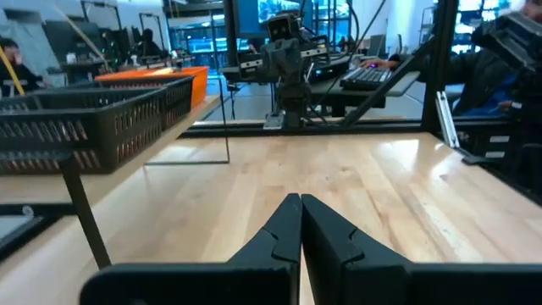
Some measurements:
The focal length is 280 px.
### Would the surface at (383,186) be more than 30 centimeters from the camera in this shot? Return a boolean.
True

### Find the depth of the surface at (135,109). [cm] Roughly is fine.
Somewhere near 25 centimeters.

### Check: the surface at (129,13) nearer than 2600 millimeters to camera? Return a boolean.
False

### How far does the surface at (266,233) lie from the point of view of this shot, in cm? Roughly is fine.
Approximately 7 centimeters.

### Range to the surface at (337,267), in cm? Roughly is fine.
It's roughly 6 centimeters from the lens.

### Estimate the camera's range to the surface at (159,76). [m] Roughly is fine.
Roughly 0.41 meters from the viewpoint.

